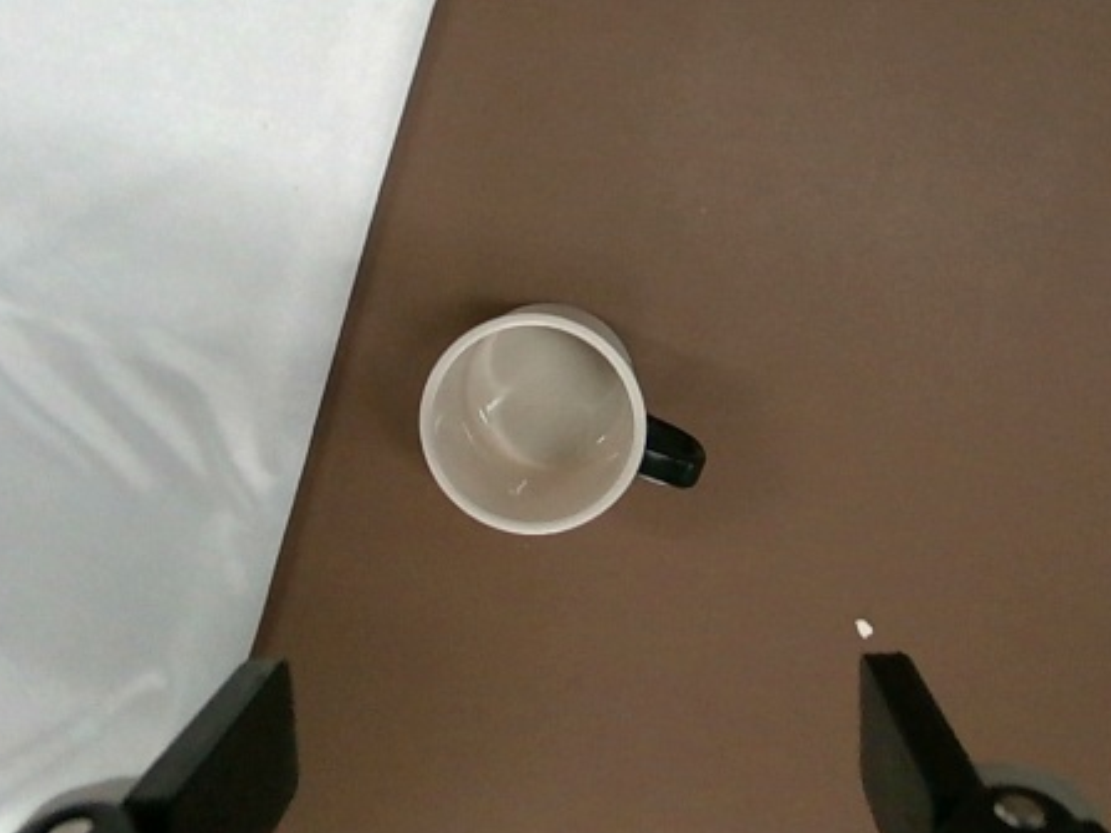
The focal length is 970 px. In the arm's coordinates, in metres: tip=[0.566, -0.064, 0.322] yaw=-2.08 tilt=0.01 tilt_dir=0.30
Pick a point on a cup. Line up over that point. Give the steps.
Cup: at (540, 428)
Going straight down, the gripper lands at: (621, 369)
Offset right in the image: about -0.042 m
Offset up in the image: about -0.030 m
Image right, in the arm's axes = (cos(yaw), sin(yaw)) = (cos(-2.08), sin(-2.08)) = (-0.487, -0.873)
Image up, in the arm's axes = (-sin(yaw), cos(yaw)) = (0.873, -0.487)
Move = offset right * image right + offset up * image up = -0.042 * (-0.487, -0.873) + (-0.030) * (0.873, -0.487) = (-0.006, 0.051) m
Goal = tip + move = (0.566, -0.064) + (-0.006, 0.051) = (0.560, -0.013) m
Distance to move = sqrt((-0.006)^2 + 0.051^2) = 0.051 m
Lined up before moving (within 0.02 m)? 0.051 >= 0.02, so no
